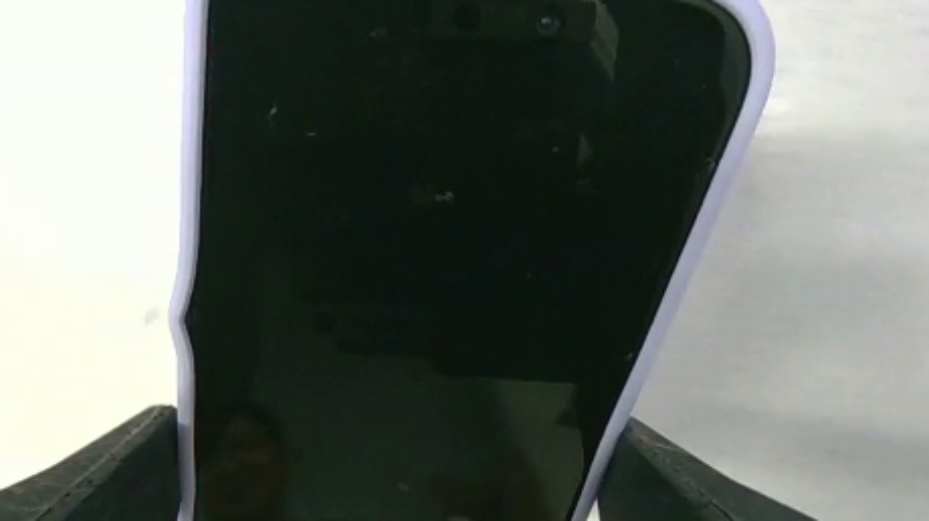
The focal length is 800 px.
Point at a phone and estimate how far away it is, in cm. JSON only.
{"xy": [467, 124], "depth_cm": 10.3}
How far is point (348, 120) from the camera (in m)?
0.103
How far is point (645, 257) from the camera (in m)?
0.112
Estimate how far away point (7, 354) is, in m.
0.302
